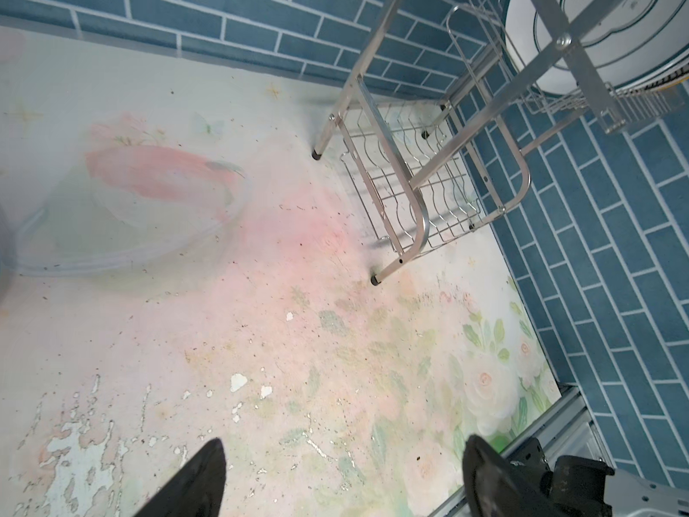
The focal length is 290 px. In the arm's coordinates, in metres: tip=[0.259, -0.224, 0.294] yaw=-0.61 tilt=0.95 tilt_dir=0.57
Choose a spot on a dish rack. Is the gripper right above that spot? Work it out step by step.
Dish rack: at (418, 182)
Where the gripper would land: (226, 413)
Gap right in the picture ≈ 0.157 m
Gap up in the picture ≈ 0.235 m
Picture right, in the arm's axes = (cos(yaw), sin(yaw)) = (cos(-0.61), sin(-0.61)) = (0.820, -0.573)
Picture up, in the arm's axes = (-sin(yaw), cos(yaw)) = (0.573, 0.820)
Move = gap right · picture right + gap up · picture up = 0.157 · (0.820, -0.573) + 0.235 · (0.573, 0.820) = (0.263, 0.103) m
Goal = tip + move = (0.259, -0.224) + (0.263, 0.103) = (0.522, -0.121) m
Length of the move = √(0.263² + 0.103²) = 0.282 m
Lined up (within 0.02 m)? 0.282 ≥ 0.02, so no
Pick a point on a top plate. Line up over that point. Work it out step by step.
Top plate: at (650, 35)
Where the gripper would land: (226, 413)
Gap right in the picture ≈ 0.250 m
Gap up in the picture ≈ 0.280 m
Picture right, in the arm's axes = (cos(yaw), sin(yaw)) = (cos(-0.61), sin(-0.61)) = (0.820, -0.573)
Picture up, in the arm's axes = (-sin(yaw), cos(yaw)) = (0.573, 0.820)
Move = gap right · picture right + gap up · picture up = 0.250 · (0.820, -0.573) + 0.280 · (0.573, 0.820) = (0.365, 0.086) m
Goal = tip + move = (0.259, -0.224) + (0.365, 0.086) = (0.624, -0.138) m
Length of the move = √(0.365² + 0.086²) = 0.375 m
Lined up before the move (within 0.02 m)? 0.375 ≥ 0.02, so no
